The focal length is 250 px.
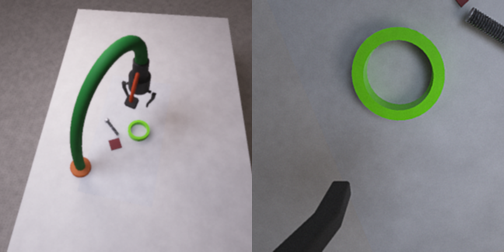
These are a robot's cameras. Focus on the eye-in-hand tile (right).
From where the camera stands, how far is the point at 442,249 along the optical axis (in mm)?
386

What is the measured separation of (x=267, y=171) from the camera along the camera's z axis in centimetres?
36.7

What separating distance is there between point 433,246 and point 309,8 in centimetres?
37.0

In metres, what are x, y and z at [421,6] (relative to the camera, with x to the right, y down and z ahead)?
(0.046, -0.127, 0.262)

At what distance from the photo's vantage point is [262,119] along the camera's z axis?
1.106 ft

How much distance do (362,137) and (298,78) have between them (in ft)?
0.34

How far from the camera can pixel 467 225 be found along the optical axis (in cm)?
36.3

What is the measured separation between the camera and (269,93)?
322 millimetres

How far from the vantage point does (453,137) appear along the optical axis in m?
0.31

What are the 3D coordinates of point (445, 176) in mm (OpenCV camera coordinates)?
(93, 69, 335)

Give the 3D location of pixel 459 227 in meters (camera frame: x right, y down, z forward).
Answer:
(0.123, 0.155, 0.366)

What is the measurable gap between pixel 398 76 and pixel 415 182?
0.15m

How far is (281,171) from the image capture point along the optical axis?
0.36m

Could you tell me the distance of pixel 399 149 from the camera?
32.9 centimetres

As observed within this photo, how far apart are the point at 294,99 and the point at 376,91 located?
10.1 centimetres

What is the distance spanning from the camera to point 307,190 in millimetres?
372
